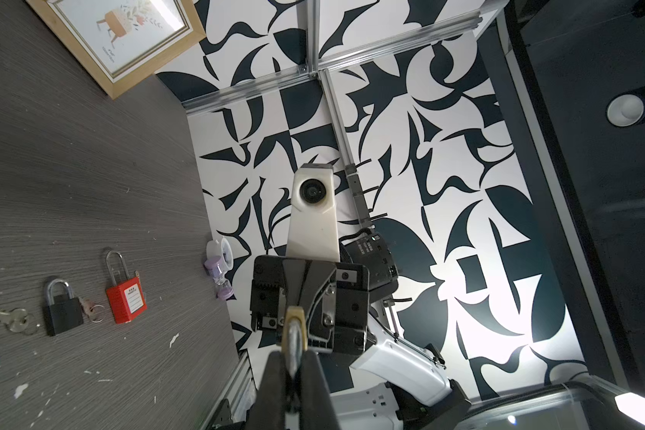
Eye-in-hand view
Carrying the red padlock near <125, 296> to the key near <15, 318> means a horizontal move to the left in the frame.
Pushing the red padlock near <125, 296> to the key near <15, 318> moves it, in depth from the camera, closer
For it to be horizontally centred in the picture, the black padlock near <64, 317> would have to travel to the right.
